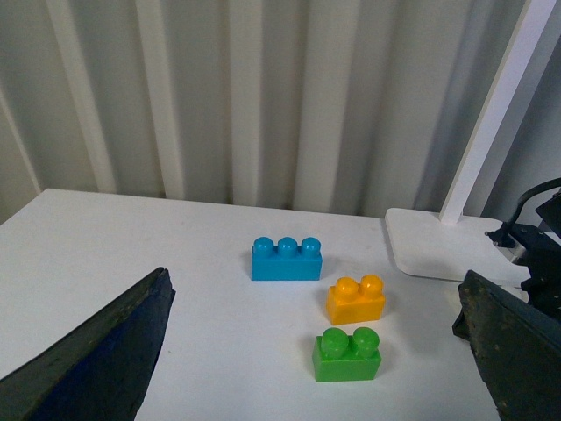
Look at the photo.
<question>What is the longest dimension of the blue brick at pixel x=286, y=258? No need to be exact.</question>
<answer>10 centimeters</answer>
<question>Determine the physical width of the yellow block at pixel x=354, y=299. No need to be exact.</question>
<answer>7 centimeters</answer>
<question>Please report the distance between the lens and the green brick at pixel x=347, y=354. No need to be exact.</question>
<answer>36 centimeters</answer>
<question>How far is the pole at pixel x=491, y=114 away from the blue brick at pixel x=286, y=258? No need to be exact.</question>
<answer>36 centimeters</answer>
